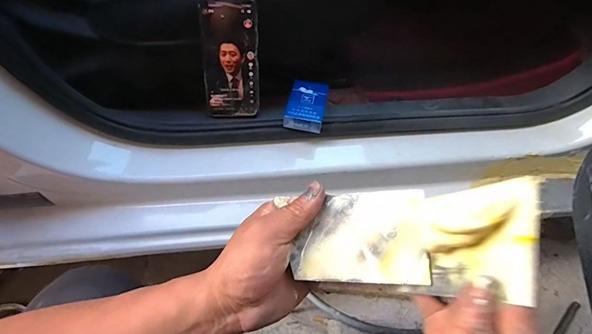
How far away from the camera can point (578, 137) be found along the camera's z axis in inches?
21.73

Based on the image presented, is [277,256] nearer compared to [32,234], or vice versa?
[277,256]

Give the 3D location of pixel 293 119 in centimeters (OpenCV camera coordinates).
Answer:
(-0.3, -6.9, 51.0)

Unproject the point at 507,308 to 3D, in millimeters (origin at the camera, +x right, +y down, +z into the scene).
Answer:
(134, 89, 225)

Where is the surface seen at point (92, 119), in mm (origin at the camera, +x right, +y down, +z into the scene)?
(-291, -67, 496)

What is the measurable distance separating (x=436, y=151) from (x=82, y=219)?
21.63 inches

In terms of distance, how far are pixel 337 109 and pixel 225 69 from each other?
0.178 m

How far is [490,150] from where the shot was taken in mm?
568

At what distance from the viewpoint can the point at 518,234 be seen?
0.713 ft

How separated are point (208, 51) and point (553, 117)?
553 mm

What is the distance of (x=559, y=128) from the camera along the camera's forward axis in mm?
568

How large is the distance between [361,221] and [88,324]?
0.804ft

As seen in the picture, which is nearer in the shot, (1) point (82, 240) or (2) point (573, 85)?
(1) point (82, 240)

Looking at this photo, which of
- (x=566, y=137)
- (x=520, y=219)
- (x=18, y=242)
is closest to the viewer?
(x=520, y=219)

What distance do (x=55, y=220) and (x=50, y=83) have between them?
19.3 cm

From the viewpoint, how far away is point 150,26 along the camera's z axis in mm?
487

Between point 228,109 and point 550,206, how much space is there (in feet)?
1.842

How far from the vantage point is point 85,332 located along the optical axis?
28.6 cm

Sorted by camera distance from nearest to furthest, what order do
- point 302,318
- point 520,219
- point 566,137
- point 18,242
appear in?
point 520,219 < point 18,242 < point 566,137 < point 302,318

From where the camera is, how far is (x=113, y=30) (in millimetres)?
488

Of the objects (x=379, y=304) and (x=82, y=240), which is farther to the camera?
(x=379, y=304)

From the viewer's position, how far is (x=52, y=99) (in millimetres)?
471

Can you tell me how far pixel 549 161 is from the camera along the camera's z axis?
0.574m
